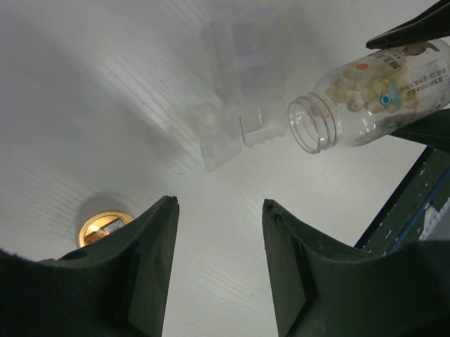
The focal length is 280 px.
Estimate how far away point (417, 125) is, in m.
0.174
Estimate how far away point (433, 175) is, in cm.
37.8
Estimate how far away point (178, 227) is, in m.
0.216
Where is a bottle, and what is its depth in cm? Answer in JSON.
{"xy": [380, 93], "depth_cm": 14.9}
